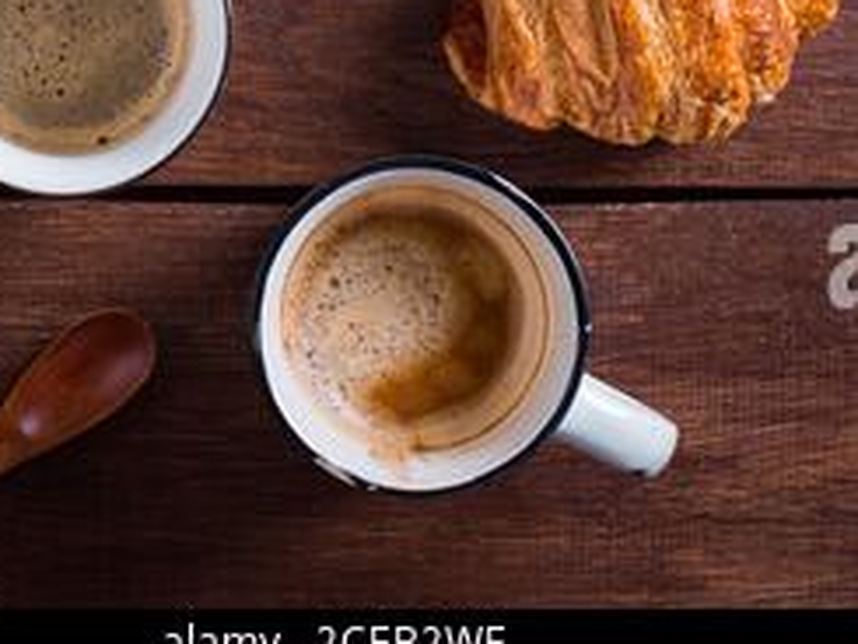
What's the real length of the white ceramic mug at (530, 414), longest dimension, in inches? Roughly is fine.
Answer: 4 in
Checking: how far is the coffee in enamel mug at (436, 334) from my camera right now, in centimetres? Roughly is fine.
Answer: 84 cm
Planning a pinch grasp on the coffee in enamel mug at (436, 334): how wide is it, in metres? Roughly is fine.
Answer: 0.09 m
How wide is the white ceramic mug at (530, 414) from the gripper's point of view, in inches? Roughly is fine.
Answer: 3 in
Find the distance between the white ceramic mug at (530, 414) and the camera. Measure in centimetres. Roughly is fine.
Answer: 81 cm
